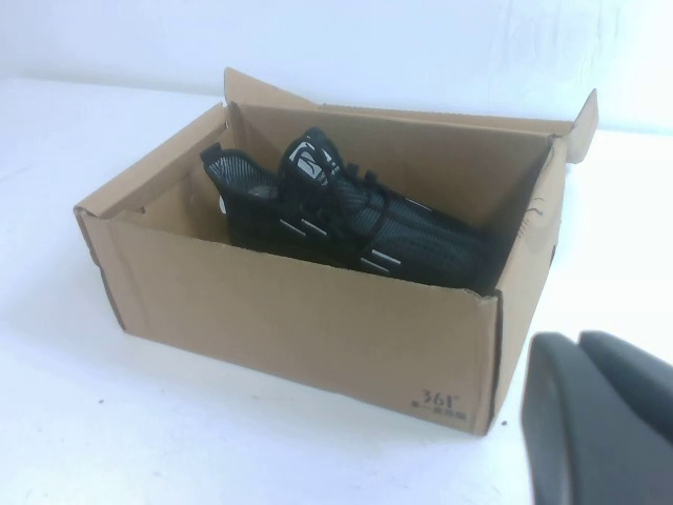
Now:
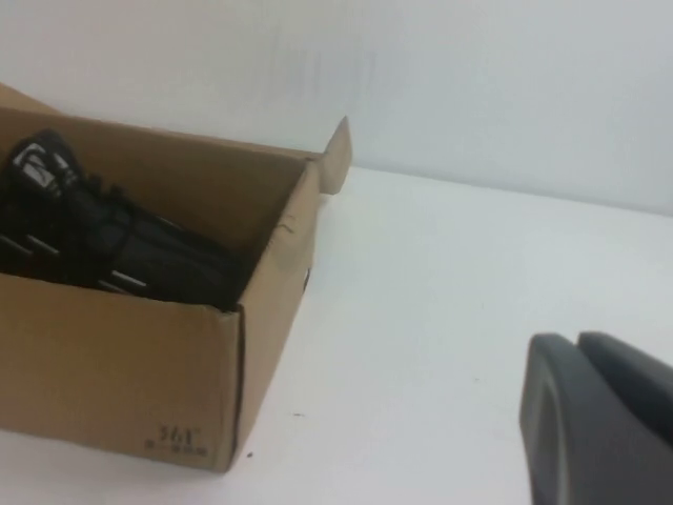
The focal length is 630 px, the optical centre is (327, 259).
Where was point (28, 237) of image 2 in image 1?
[302, 221]
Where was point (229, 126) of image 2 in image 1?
[464, 95]
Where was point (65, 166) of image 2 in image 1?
[330, 159]
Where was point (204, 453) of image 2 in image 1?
[463, 417]
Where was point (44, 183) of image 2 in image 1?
[314, 175]
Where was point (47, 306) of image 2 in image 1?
[332, 288]
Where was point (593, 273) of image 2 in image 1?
out of view
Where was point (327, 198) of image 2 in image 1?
[571, 167]
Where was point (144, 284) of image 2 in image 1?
[399, 262]
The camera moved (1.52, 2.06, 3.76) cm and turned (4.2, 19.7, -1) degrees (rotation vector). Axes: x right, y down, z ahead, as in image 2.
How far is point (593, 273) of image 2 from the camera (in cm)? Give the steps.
In image 1: out of view, so can't triangulate
Depth by eye ≈ 65.3 cm
